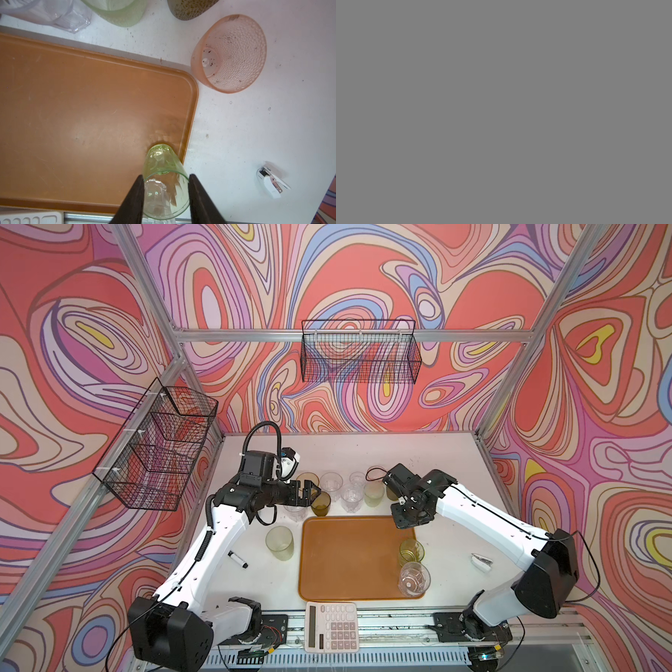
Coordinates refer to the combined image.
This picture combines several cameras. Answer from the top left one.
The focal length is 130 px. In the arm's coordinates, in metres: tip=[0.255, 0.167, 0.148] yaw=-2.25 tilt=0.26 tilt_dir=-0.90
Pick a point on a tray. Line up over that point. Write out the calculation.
Tray: at (67, 112)
Spot straight below the gripper: (158, 122)
Offset right in the image ≈ -0.147 m
Offset up in the image ≈ 0.018 m
Image right, in the arm's axes = (cos(yaw), sin(yaw)) = (cos(-2.25), sin(-2.25)) = (-0.628, -0.778)
Image up, in the arm's axes = (-sin(yaw), cos(yaw)) = (0.778, -0.628)
Move = offset right · image right + offset up · image up = -0.147 · (-0.628, -0.778) + 0.018 · (0.778, -0.628) = (0.106, 0.103) m
New position = tip + move = (0.255, 0.167) + (0.106, 0.103) = (0.361, 0.270) m
Length of the move = √(0.106² + 0.103²) = 0.148 m
Lined up already (within 0.02 m)? 0.148 ≥ 0.02, so no
